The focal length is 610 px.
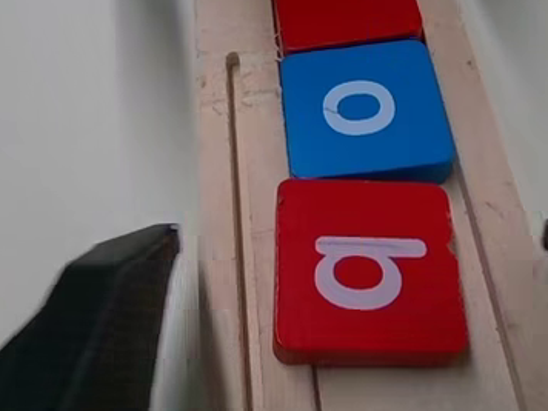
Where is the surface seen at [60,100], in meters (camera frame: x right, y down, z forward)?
(-0.049, -0.024, 0.143)

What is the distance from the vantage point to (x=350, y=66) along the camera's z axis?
11.9 cm

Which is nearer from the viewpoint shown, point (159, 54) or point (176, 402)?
point (176, 402)

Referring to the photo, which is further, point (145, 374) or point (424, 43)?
point (424, 43)

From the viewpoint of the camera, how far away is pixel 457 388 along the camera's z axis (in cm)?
9.5

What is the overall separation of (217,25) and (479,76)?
5.9 cm

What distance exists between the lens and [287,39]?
0.410 feet

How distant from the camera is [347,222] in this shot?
0.101m

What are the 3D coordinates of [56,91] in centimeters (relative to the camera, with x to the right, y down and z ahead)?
(-5.1, -2.7, 14.4)

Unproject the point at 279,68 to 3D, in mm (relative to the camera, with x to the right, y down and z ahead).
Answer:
(1, -28, 125)

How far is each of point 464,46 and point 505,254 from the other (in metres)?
0.049

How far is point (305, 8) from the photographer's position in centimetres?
12.8

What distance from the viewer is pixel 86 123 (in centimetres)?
13.8

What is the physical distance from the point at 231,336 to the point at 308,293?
0.055 feet

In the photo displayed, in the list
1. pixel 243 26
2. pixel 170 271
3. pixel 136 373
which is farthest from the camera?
pixel 243 26

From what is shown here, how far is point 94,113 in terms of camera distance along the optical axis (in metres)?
0.139

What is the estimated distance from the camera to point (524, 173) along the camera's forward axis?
11.8 centimetres

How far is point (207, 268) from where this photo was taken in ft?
0.364

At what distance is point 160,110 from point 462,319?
0.080 metres

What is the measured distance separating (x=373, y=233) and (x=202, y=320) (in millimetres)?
34

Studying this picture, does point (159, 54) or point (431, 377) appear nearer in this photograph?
point (431, 377)

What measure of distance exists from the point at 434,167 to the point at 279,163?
30mm

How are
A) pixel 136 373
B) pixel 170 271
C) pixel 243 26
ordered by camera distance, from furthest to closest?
pixel 243 26
pixel 170 271
pixel 136 373
